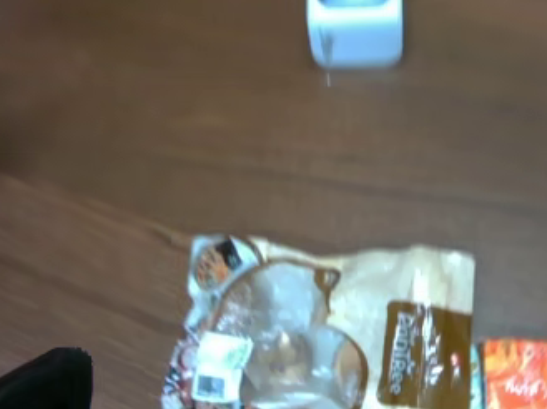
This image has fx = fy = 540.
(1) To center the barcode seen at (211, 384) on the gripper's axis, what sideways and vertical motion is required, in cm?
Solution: left 10.4 cm, down 22.6 cm
